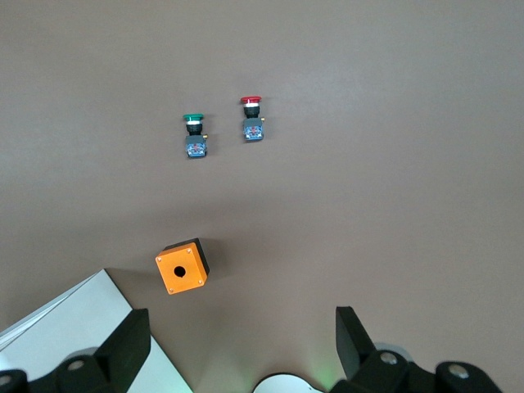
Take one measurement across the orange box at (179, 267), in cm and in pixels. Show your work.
True size ~ 8.4 cm
Edges: (161, 274), (204, 259)
Size in pixels = sqrt((204 - 161)**2 + (274 - 259)**2) = 46 px
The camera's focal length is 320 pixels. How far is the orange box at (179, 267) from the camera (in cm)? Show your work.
Distance from the camera = focal length * true size / size in pixels = 320 * 8.4 / 46 = 58.4 cm
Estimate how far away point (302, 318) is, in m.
0.675
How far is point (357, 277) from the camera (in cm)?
65.6
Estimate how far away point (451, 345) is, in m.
0.683
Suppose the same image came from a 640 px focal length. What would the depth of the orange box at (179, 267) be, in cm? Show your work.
Distance from the camera = focal length * true size / size in pixels = 640 * 8.4 / 46 = 116.9 cm
